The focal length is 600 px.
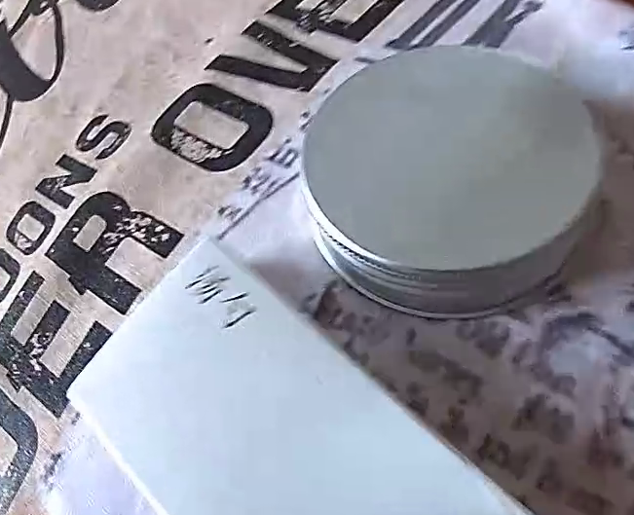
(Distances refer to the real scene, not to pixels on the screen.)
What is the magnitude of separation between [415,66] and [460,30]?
0.143ft

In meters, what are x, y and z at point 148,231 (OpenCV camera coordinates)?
(-0.048, -0.009, 0.166)

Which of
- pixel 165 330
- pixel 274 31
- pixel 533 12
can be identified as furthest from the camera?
pixel 274 31

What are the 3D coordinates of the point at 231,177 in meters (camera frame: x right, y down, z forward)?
(-0.024, -0.023, 0.167)

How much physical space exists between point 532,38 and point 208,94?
0.100 m

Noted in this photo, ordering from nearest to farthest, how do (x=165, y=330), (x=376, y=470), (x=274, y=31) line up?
(x=376, y=470) → (x=165, y=330) → (x=274, y=31)

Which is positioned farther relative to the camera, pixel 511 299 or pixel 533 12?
pixel 533 12

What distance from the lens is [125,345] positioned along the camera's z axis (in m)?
0.124

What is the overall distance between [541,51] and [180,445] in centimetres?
14.4

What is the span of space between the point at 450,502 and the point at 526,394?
3.5 cm

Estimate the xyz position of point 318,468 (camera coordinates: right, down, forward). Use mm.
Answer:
(0, 37, 101)

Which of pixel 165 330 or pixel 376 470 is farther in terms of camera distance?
pixel 165 330

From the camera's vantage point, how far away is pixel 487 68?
13.8 centimetres

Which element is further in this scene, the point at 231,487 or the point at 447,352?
the point at 447,352

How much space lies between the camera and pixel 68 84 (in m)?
0.217

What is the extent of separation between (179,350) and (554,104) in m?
0.099

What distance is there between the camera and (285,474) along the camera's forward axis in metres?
0.102

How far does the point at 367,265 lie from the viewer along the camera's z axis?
123mm

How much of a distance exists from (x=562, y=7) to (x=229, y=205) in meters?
0.120

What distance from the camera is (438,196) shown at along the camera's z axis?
0.403 feet

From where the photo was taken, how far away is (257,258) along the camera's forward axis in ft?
0.492

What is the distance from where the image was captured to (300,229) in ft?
0.496

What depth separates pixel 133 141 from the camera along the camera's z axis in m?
0.187
